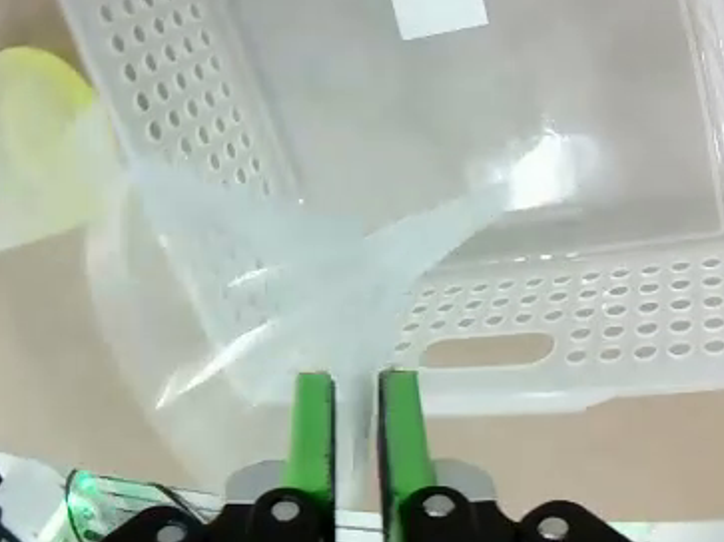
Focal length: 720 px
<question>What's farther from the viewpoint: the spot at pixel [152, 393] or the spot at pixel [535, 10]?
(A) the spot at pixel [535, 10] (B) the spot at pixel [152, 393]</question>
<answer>(B) the spot at pixel [152, 393]</answer>
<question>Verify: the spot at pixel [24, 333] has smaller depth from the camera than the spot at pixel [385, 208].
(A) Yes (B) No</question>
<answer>(B) No</answer>
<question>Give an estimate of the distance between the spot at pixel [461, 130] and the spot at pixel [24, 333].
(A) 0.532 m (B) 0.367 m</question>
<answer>(B) 0.367 m</answer>
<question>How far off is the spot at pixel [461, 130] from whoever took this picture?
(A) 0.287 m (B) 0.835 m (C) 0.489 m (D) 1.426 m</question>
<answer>(A) 0.287 m</answer>
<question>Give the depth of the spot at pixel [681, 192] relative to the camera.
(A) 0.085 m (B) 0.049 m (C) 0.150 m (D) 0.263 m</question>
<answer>(D) 0.263 m</answer>
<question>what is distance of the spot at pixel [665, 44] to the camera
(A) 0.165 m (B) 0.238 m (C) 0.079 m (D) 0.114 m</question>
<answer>(B) 0.238 m</answer>
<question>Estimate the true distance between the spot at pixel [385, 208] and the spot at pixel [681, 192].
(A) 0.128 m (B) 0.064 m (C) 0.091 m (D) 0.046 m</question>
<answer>(A) 0.128 m</answer>
